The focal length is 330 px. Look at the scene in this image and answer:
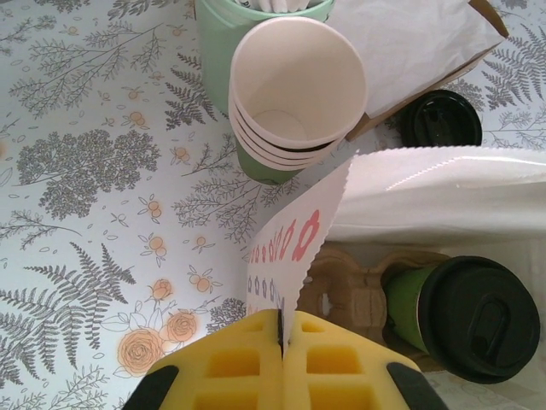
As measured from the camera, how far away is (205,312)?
1.045 ft

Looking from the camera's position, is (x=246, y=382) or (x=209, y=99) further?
(x=209, y=99)

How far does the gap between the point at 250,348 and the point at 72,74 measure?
379mm

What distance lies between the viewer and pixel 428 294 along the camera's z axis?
21.1cm

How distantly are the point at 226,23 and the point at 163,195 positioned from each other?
175mm

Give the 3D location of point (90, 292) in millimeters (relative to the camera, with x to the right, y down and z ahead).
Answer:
(-172, 81, 306)

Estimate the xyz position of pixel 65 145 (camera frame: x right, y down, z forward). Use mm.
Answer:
(-210, -59, 327)

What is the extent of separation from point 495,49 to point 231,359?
1.729ft

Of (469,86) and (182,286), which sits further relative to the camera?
(469,86)

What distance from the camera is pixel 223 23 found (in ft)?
0.749

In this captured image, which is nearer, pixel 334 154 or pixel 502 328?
pixel 502 328

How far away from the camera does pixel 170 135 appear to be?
34.6 cm

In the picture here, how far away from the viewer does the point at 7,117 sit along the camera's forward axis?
1.063 feet

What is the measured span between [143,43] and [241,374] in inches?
15.12

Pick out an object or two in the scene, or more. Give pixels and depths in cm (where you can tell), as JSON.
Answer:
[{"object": "takeout coffee", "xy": [465, 318], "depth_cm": 19.6}, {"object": "cardboard carrier", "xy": [350, 282]}]

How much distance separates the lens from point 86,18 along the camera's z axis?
356 millimetres

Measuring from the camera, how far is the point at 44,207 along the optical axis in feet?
1.030

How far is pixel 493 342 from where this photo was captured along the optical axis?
0.195m
